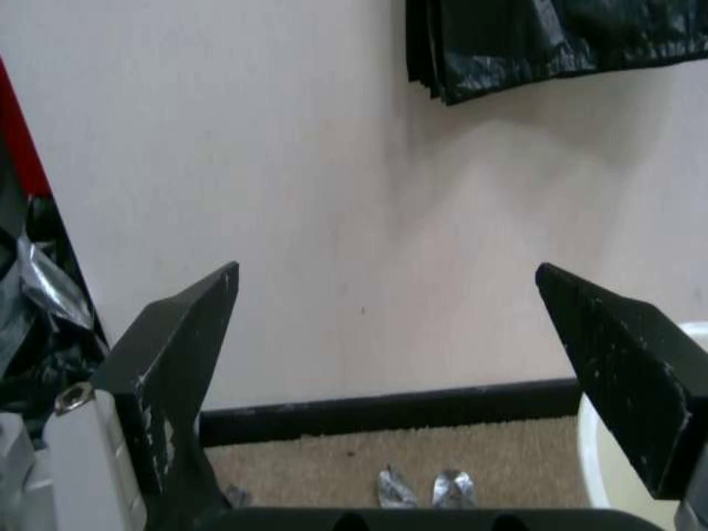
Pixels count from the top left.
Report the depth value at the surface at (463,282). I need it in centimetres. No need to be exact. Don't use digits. forty-seven centimetres
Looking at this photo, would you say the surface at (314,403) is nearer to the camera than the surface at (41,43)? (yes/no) no
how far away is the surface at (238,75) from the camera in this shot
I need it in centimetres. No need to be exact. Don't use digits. thirty-eight centimetres
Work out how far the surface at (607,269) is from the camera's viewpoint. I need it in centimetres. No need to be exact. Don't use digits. forty-seven centimetres
